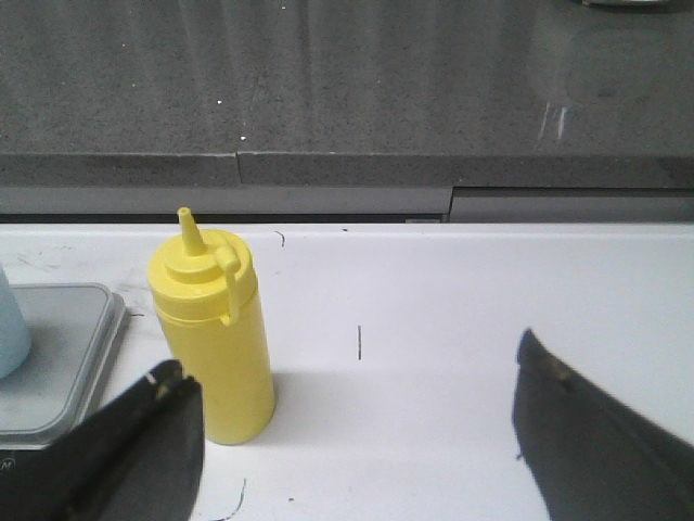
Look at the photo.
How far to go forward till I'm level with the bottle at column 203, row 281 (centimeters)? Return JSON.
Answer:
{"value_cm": 17}
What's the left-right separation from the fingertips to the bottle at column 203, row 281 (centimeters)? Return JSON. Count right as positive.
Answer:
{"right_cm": -8}
